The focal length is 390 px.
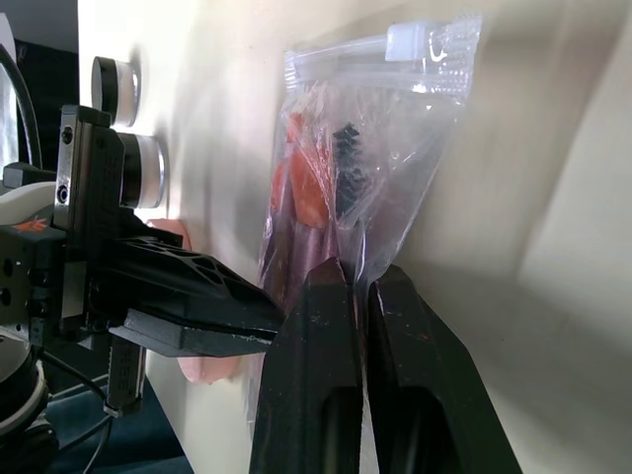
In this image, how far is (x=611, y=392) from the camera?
2.69 inches

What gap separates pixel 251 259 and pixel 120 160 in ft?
0.22

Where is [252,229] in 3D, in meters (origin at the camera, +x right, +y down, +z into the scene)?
(-0.029, -0.001, 0.175)

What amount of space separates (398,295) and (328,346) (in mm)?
23

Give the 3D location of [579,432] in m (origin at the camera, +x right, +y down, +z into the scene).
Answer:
(0.049, 0.038, 0.072)

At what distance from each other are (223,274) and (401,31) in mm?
82

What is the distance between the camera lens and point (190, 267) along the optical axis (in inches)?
4.61

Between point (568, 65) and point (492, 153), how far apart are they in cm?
2.0

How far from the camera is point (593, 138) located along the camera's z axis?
6.9 cm

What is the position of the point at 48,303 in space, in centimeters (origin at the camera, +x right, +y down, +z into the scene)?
(-8.3, 2.3, 11.9)

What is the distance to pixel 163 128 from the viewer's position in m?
0.27

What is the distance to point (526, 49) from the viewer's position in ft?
0.25

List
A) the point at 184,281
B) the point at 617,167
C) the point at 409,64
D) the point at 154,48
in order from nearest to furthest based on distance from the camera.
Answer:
the point at 617,167
the point at 409,64
the point at 184,281
the point at 154,48

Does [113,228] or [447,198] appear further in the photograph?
[113,228]

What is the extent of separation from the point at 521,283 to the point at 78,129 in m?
0.13

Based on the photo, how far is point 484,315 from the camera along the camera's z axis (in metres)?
0.09

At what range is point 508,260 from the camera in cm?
8.1

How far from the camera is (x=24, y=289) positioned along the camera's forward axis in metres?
0.12

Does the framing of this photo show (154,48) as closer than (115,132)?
No

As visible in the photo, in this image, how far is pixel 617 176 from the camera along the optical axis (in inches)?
2.61

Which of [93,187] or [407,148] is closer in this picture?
[407,148]

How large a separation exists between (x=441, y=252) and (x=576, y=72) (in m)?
0.04

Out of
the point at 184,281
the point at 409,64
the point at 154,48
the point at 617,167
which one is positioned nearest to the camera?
the point at 617,167
